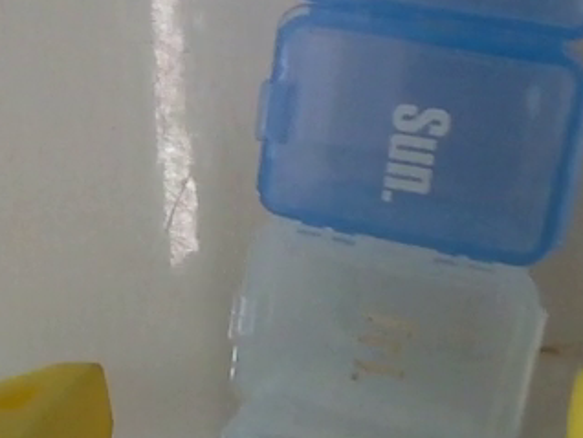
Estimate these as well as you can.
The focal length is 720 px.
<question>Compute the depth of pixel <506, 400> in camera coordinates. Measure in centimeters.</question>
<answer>9.9 cm</answer>
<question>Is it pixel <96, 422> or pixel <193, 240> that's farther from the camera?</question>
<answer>pixel <193, 240></answer>
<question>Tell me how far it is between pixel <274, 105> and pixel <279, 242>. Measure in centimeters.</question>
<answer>1.9 cm</answer>
